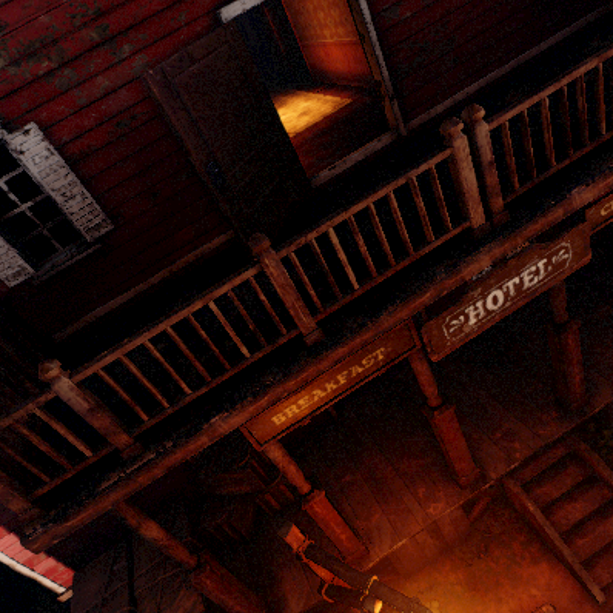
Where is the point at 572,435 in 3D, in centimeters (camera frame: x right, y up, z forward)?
(393, -191, 686)

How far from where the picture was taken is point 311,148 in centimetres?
873

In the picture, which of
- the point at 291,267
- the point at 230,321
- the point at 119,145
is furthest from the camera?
the point at 119,145

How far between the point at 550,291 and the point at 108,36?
588cm

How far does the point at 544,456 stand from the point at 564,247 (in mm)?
3515

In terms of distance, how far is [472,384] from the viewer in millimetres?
8318

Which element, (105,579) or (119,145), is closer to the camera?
(119,145)

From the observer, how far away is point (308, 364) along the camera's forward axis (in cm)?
447

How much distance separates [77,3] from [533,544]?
8.82m

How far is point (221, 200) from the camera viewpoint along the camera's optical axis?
19.0 feet

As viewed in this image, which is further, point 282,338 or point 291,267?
point 291,267

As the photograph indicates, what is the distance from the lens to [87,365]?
157 inches

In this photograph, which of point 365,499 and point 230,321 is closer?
point 230,321

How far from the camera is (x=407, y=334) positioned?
4.79 m

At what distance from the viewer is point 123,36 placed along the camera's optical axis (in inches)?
233

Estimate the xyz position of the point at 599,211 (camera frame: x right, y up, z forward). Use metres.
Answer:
(3.03, 0.95, 4.99)

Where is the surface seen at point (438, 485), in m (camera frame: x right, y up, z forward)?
(2.00, -2.73, 7.09)

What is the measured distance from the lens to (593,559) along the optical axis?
6.12 metres

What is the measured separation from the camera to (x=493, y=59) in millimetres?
7435

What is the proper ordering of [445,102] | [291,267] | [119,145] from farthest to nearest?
1. [445,102]
2. [119,145]
3. [291,267]

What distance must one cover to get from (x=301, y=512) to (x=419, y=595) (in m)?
2.21

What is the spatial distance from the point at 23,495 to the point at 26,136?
393 centimetres

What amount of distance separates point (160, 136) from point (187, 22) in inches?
49.9
